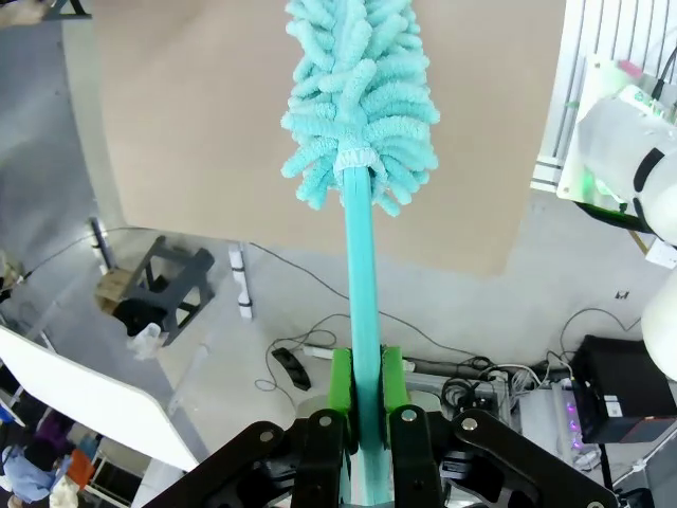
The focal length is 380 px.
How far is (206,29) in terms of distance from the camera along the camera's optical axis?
1.251 ft

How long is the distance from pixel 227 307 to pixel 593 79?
6.371ft

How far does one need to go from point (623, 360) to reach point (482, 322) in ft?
2.601

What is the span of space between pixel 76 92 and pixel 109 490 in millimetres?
5953

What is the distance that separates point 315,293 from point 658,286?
1700 mm

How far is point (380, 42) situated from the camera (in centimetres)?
13.3

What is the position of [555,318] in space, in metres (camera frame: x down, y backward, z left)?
(0.268, -1.613, -1.001)

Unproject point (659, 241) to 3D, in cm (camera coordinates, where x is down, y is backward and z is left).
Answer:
(-5.3, -80.1, -86.9)

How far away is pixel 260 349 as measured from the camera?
2173 millimetres

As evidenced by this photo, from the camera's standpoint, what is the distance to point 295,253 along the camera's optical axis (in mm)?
1709

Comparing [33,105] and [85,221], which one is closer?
[33,105]

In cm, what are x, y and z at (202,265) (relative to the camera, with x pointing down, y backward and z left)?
(1.9, -177.3, 67.9)

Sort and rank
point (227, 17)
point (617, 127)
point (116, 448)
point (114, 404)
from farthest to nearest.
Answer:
point (116, 448), point (114, 404), point (617, 127), point (227, 17)

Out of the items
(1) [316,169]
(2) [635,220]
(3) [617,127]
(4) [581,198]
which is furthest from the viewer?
(4) [581,198]

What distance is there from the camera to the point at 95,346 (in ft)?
8.757

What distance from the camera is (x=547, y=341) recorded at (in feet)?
5.571

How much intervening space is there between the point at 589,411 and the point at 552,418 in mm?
281

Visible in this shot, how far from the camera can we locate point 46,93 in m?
1.400

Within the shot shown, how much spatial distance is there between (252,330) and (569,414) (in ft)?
5.886

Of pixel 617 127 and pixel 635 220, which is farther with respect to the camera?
pixel 635 220

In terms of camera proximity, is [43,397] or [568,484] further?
[43,397]

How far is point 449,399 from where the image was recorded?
67.98 inches

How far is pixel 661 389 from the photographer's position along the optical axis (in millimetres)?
1337
